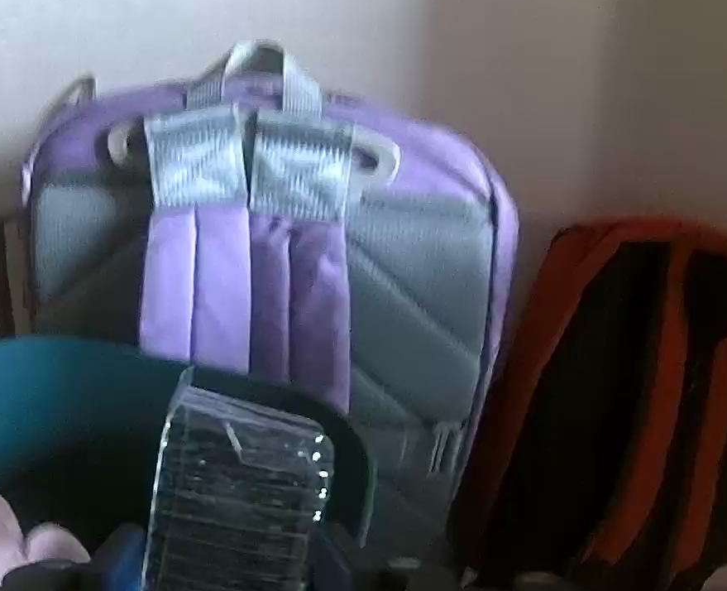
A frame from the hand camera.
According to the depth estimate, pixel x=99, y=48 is nineteen inches from the camera.
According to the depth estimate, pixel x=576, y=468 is nineteen inches from the camera.
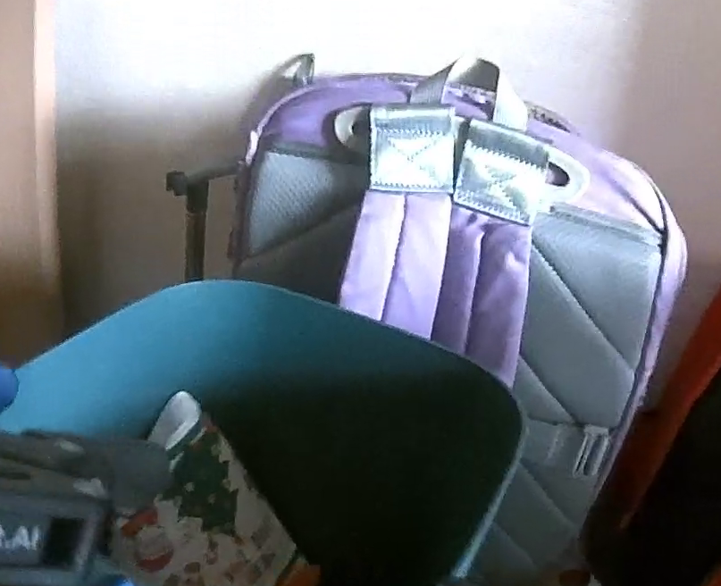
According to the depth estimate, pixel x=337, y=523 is seventeen inches from the camera.
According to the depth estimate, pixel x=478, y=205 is fifteen inches from the camera.
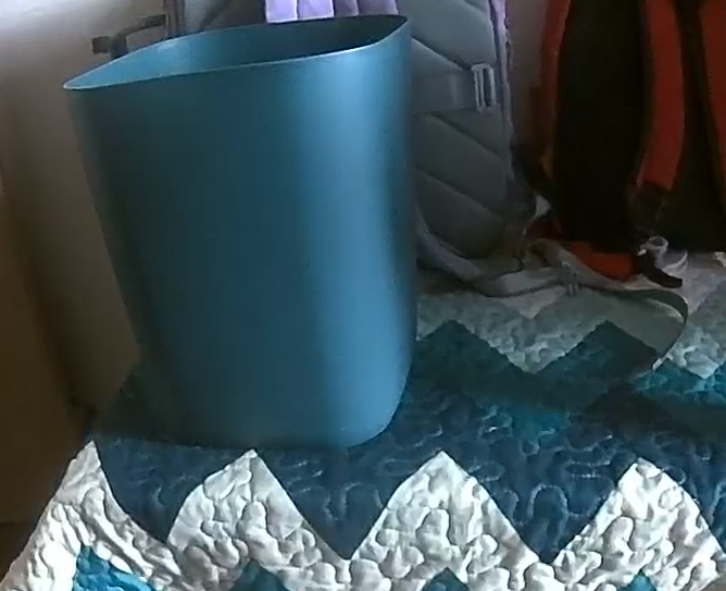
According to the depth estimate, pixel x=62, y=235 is forty-two inches from the camera.
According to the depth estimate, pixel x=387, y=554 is twenty-two inches from the camera.
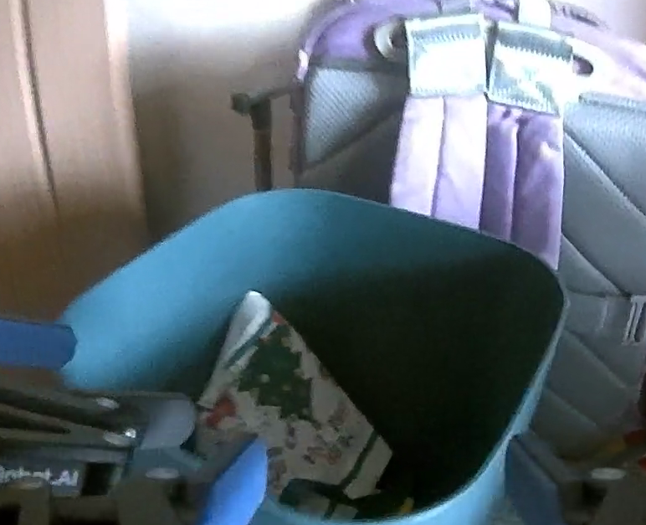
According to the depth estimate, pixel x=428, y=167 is sixteen inches from the camera.
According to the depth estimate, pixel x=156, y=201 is thirty-five inches from the camera.
